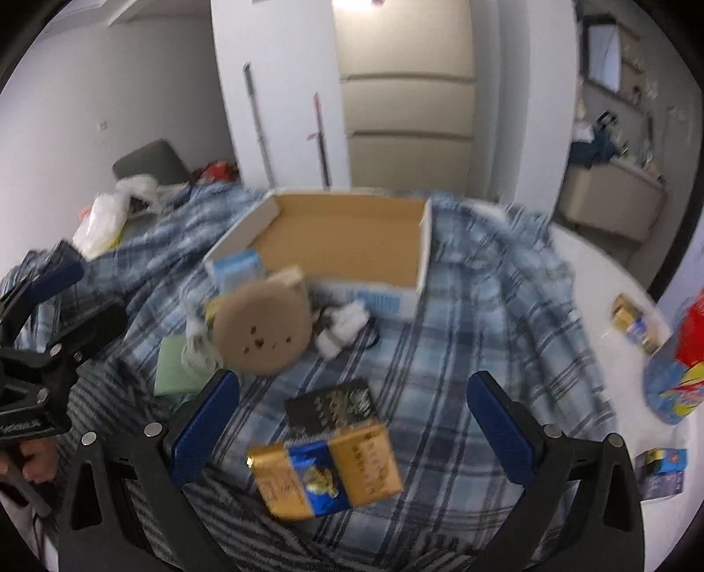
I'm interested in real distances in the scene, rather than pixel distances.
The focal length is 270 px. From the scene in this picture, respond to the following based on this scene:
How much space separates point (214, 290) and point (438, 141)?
99.3cm

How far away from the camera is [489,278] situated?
27.4 centimetres

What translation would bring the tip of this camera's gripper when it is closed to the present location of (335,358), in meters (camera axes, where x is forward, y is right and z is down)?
(0.098, -0.014, 0.019)

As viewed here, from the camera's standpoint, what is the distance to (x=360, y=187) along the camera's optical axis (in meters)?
1.14

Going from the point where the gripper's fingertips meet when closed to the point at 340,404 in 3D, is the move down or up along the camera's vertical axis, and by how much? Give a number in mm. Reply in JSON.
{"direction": "down", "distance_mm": 39}

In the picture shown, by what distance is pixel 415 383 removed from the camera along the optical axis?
0.20m

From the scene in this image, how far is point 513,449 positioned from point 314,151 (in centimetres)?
177.2

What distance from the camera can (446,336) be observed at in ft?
0.77

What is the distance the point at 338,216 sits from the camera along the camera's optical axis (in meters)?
0.40

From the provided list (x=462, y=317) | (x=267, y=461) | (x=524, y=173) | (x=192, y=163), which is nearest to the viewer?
(x=267, y=461)

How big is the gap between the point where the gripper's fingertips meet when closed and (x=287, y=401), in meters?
0.08

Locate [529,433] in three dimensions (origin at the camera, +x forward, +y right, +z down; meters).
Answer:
(0.061, 0.054, 0.042)

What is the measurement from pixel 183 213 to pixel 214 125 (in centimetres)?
328.4

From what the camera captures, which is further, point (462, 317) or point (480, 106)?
point (480, 106)

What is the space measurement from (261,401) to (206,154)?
3.53 meters

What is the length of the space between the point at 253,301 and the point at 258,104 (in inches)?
68.87

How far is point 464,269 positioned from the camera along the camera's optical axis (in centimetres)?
29.6

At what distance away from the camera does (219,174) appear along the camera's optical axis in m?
2.53

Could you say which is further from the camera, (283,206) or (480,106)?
(480,106)

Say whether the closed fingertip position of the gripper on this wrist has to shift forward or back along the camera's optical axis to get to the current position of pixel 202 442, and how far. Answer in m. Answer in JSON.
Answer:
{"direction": "back", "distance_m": 0.058}

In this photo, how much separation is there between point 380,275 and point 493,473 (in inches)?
8.94

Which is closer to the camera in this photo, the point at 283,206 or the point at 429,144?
the point at 283,206

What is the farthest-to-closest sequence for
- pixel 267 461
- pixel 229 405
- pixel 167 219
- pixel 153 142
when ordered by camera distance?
pixel 153 142
pixel 167 219
pixel 267 461
pixel 229 405

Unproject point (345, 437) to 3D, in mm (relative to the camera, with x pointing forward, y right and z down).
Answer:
(140, -3, 82)

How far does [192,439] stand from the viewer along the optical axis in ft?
0.22

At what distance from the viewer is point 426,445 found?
0.17 meters

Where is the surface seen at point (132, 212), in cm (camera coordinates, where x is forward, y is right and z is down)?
(41.6, -46.5, -17.3)
